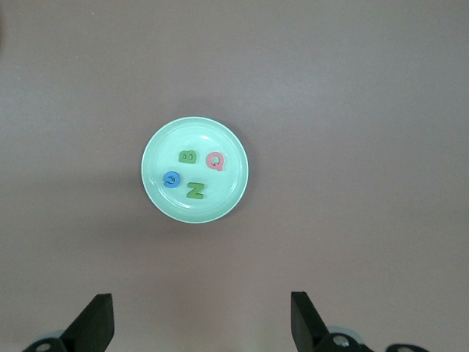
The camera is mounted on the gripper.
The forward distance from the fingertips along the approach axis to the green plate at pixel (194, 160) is 42.0 cm.
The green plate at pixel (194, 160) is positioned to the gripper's left.
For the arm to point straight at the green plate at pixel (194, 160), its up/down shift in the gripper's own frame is 6.5 cm up.
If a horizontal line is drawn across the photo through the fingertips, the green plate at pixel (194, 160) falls above it.
